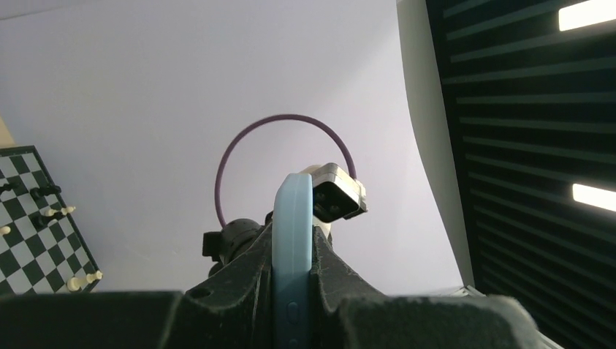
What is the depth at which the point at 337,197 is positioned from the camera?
0.26 meters

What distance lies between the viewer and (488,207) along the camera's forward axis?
248.2cm

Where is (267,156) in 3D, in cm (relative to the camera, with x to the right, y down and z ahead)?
(-10.3, -4.4, 79.8)

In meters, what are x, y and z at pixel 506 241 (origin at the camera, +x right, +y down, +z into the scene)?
(1.578, 0.535, 2.451)

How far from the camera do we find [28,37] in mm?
637

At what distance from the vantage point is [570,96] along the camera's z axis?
1.62 metres

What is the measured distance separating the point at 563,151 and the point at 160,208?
2.10m

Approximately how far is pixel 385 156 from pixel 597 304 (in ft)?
7.05

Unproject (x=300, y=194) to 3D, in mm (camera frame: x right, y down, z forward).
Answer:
(-2, 7, 107)

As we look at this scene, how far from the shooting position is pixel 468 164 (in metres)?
2.50

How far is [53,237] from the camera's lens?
603 mm

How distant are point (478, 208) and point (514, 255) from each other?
0.44m

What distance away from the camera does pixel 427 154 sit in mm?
2485

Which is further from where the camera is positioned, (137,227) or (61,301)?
(137,227)

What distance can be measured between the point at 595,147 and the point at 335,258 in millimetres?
2141

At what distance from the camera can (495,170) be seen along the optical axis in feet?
7.51

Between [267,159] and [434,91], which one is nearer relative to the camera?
[267,159]

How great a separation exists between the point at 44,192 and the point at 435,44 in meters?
2.48

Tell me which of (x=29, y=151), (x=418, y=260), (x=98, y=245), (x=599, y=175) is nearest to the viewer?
(x=29, y=151)

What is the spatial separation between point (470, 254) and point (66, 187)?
3008mm

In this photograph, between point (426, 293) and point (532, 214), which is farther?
point (532, 214)

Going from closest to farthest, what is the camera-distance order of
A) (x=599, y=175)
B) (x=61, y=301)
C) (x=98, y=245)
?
(x=61, y=301) → (x=98, y=245) → (x=599, y=175)

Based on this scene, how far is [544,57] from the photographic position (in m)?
1.66
